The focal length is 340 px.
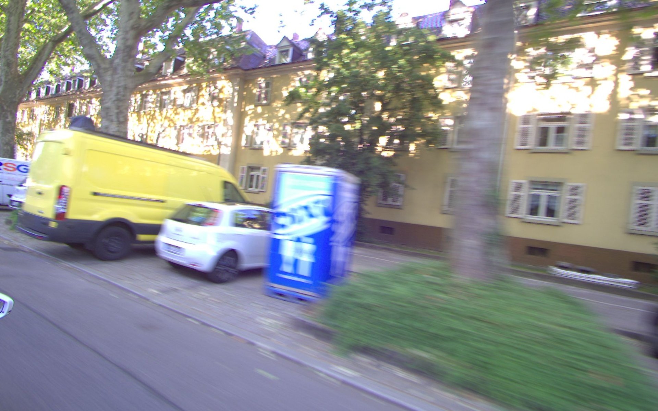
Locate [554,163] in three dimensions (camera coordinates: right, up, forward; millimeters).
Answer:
(9475, 2070, 14308)

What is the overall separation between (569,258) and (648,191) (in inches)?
139

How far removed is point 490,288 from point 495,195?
1.26 meters

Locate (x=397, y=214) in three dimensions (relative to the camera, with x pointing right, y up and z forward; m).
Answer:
(3.49, -0.02, 17.79)

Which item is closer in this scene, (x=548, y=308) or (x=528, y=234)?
(x=548, y=308)

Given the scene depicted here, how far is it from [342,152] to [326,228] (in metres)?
9.85

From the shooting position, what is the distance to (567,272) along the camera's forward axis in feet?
36.2

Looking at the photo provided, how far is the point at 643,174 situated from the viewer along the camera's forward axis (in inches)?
505

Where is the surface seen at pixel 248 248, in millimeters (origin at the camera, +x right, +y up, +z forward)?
(-1642, -663, 6798)

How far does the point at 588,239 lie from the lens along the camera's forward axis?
13591 millimetres

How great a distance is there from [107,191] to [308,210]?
431 centimetres

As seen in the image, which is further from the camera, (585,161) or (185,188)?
(585,161)

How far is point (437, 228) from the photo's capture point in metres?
16.6

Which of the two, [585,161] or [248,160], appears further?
[248,160]

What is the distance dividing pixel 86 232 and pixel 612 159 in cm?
1741

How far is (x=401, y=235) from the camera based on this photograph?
57.7 ft

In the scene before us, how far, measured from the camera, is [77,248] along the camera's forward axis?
7.96 m

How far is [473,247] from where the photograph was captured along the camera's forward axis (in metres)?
4.79

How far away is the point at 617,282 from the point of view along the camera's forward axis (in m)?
10.4

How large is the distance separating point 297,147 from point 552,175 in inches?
546

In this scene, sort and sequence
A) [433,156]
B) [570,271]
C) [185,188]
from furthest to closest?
[433,156] > [570,271] > [185,188]

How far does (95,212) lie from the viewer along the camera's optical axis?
6733 millimetres

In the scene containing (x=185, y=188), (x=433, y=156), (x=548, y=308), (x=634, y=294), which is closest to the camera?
(x=548, y=308)
